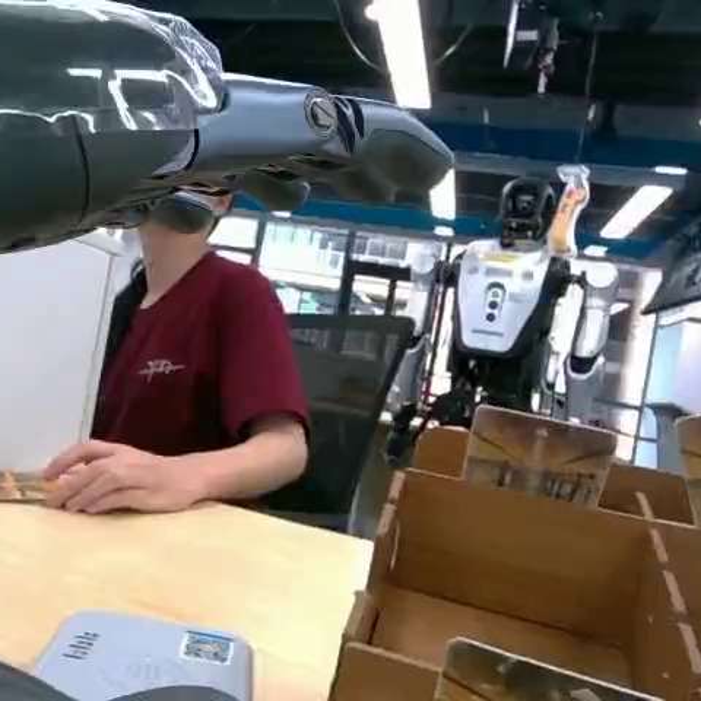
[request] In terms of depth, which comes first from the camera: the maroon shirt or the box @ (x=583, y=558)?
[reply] The box
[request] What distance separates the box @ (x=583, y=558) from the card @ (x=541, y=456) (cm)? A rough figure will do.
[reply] 4 centimetres
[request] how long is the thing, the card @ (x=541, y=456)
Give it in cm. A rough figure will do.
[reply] 5 centimetres
